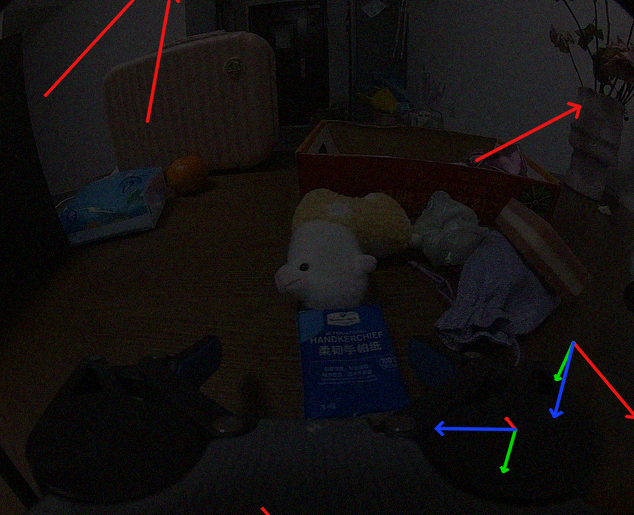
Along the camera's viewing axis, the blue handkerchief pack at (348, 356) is 6.0 in out.
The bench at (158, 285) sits 9.6 in from the camera.
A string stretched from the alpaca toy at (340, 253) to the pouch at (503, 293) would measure 4.6 in.
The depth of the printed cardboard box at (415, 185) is 11.8 in.
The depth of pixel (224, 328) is 8.1 in.
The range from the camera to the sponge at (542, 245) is 6.6 in.
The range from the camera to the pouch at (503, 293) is 6.8 in.
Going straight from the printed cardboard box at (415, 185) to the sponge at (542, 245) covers 6.3 in.
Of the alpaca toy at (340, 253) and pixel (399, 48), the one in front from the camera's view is the alpaca toy at (340, 253).
